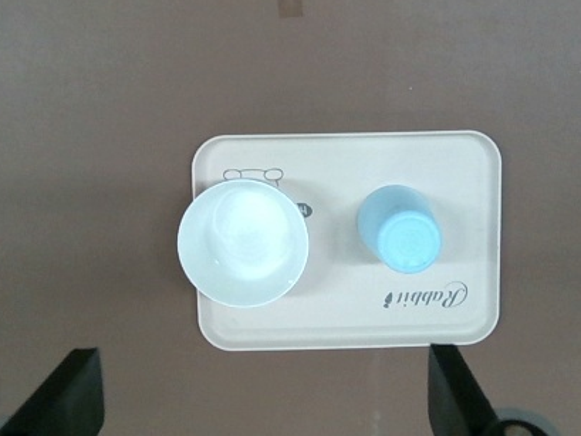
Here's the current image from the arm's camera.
From the fingertips, the distance to the light blue cup comes to 32.1 cm.
From the fingertips, the distance to the tray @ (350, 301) comes to 41.5 cm.
From the fingertips, the distance to the white bowl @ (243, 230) comes to 37.9 cm.
